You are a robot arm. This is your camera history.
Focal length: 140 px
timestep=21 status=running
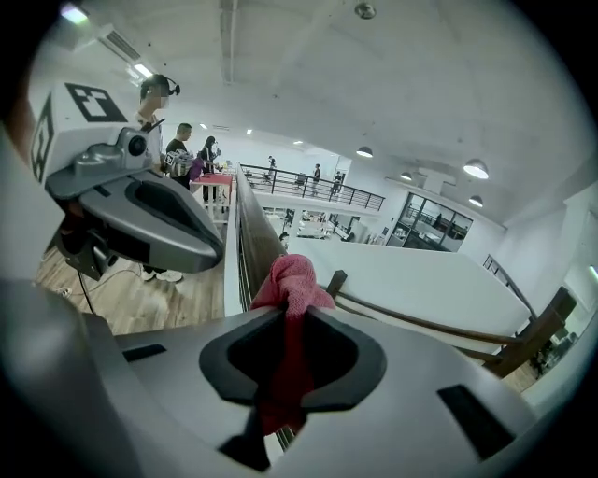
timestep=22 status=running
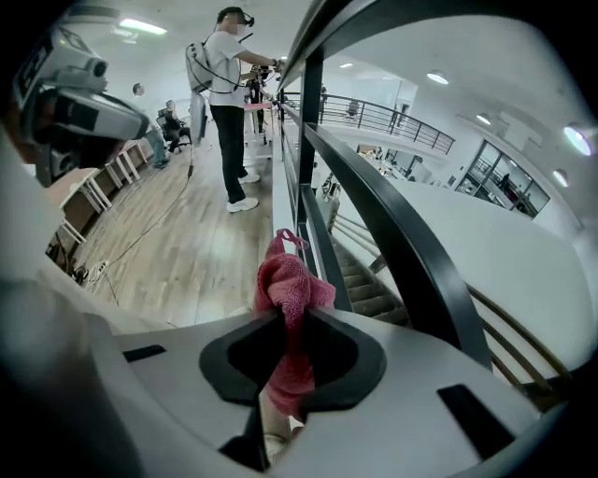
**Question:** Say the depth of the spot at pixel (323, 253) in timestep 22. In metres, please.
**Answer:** 0.30 metres.

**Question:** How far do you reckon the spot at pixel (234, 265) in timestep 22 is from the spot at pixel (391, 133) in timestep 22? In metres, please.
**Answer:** 6.36 metres.

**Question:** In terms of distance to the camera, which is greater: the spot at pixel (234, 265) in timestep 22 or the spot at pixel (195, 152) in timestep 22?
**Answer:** The spot at pixel (195, 152) in timestep 22.

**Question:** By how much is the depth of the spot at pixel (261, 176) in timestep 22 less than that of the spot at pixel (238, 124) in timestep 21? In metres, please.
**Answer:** 1.88 metres.

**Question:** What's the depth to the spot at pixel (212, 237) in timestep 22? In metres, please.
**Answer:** 1.13 metres.

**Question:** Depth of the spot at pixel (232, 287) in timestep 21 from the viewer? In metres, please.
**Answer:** 1.27 metres.

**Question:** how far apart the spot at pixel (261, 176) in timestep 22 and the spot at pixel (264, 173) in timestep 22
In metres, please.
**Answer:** 0.10 metres.

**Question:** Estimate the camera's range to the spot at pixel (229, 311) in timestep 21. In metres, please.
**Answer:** 1.05 metres.

